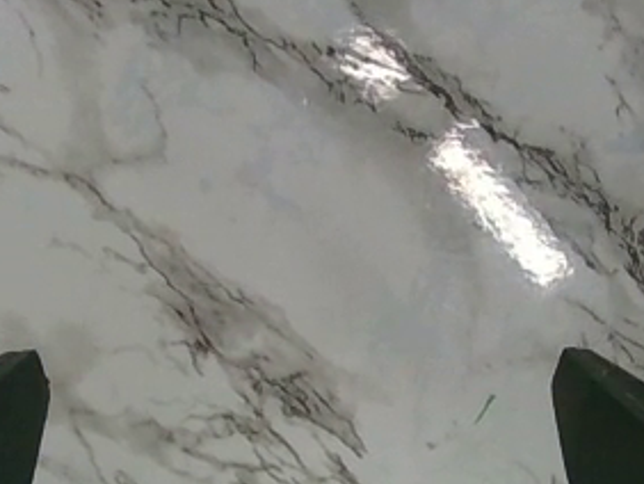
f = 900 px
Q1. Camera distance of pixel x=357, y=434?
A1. Maybe 0.306 m.

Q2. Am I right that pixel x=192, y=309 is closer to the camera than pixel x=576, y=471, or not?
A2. No.

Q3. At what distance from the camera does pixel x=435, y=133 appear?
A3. The camera is 0.247 m from pixel x=435, y=133.

